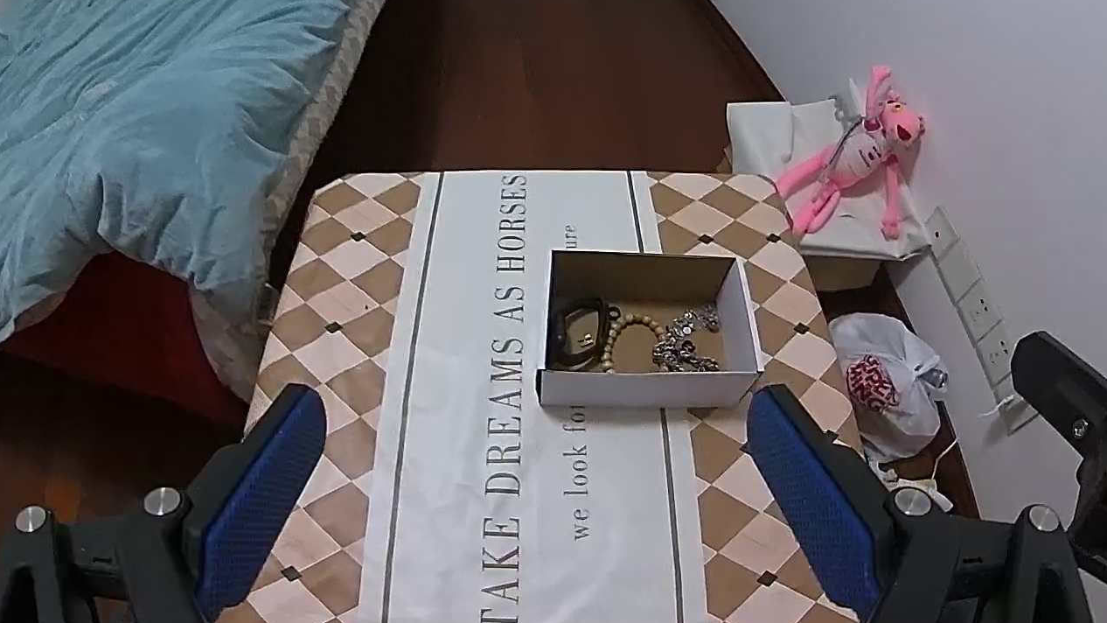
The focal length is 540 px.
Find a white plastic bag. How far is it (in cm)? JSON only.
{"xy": [886, 360], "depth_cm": 74.5}
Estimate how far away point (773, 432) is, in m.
0.098
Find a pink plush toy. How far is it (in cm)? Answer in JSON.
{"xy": [890, 127], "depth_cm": 82.2}
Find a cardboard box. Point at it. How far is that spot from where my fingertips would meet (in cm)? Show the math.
Where the fingertips would meet: at (532, 374), depth ≈ 13.1 cm
Cardboard box: at (662, 289), depth ≈ 50.1 cm
Forward = object depth - fingertip depth = 50.1 - 13.1 = 37.0 cm
Right of the fingertips ≈ 12.3 cm
Down from the fingertips ≈ 1.7 cm
Total distance = sqrt(forward^2 + right^2 + down^2) = sqrt(37.0^2 + 12.3^2 + 1.7^2) = 39.0 cm
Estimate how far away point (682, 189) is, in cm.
62.1
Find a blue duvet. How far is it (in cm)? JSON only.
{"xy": [128, 107], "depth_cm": 47.4}
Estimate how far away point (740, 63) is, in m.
1.636
